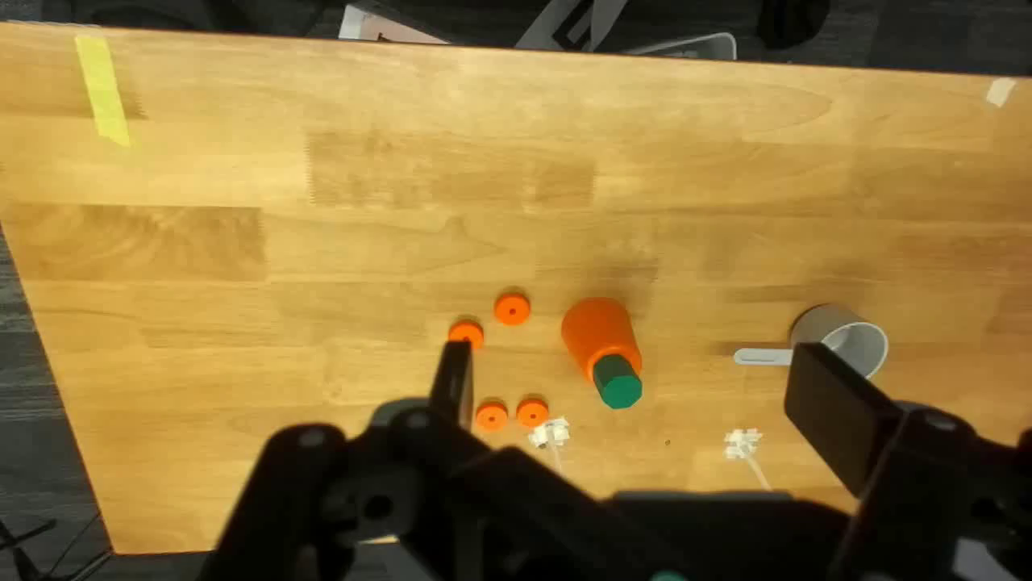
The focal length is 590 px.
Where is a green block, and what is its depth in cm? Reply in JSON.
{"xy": [620, 386], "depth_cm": 53.4}
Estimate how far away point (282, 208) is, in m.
0.557
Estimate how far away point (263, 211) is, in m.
0.557
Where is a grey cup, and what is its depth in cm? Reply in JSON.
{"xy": [859, 347], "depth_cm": 66.9}
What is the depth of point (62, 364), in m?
0.604
